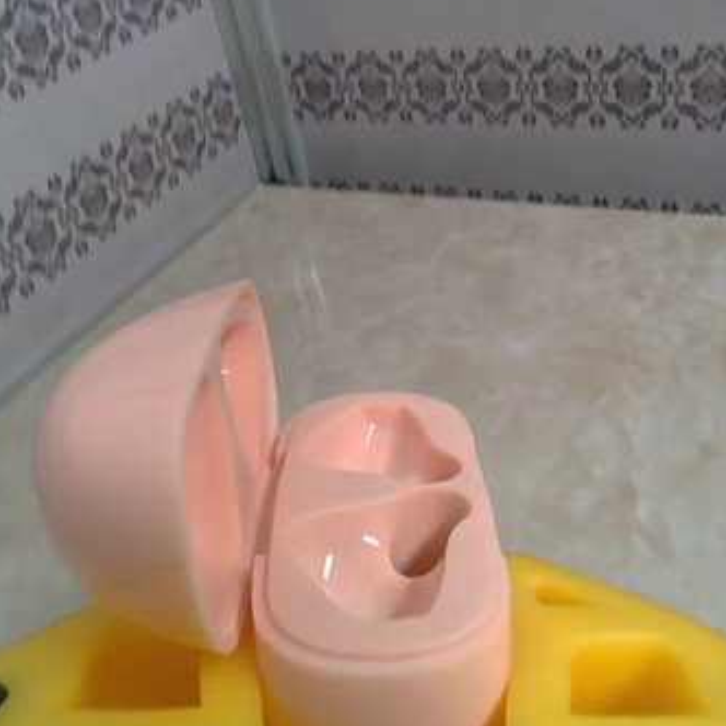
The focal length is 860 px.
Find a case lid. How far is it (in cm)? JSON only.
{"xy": [156, 451], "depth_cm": 6.5}
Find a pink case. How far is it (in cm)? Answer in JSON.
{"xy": [355, 534], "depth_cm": 7.9}
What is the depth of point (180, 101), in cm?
77.2
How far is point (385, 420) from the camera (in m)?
0.097
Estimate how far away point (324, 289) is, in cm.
65.1
